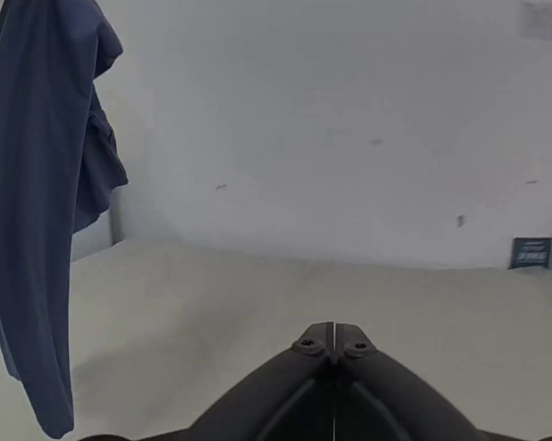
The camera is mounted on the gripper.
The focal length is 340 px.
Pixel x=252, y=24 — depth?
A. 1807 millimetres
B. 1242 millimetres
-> B
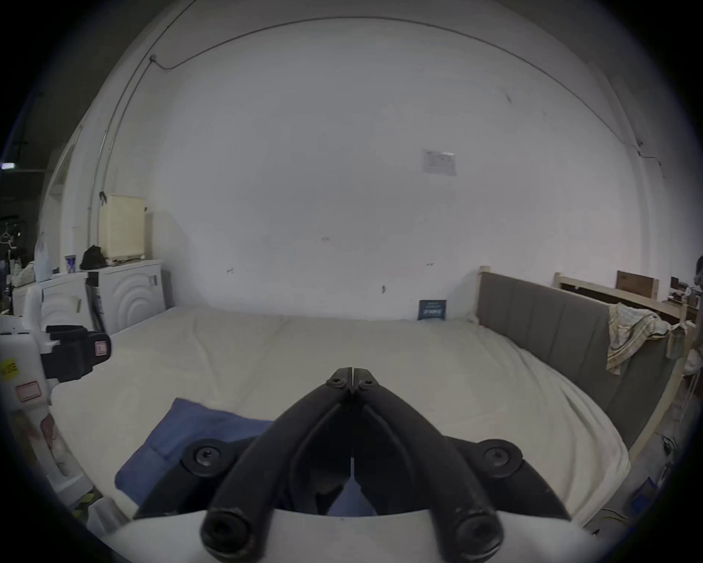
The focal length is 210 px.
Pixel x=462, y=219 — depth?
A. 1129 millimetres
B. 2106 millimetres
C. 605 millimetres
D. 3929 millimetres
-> A
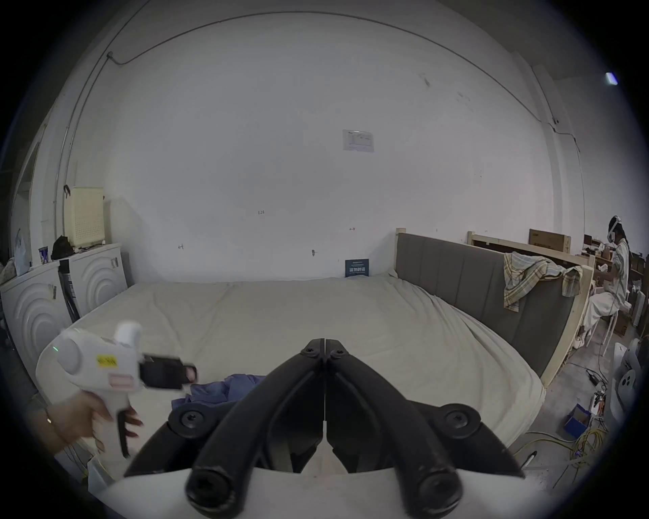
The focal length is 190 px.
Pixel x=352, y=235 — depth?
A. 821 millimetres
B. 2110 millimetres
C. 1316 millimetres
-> C
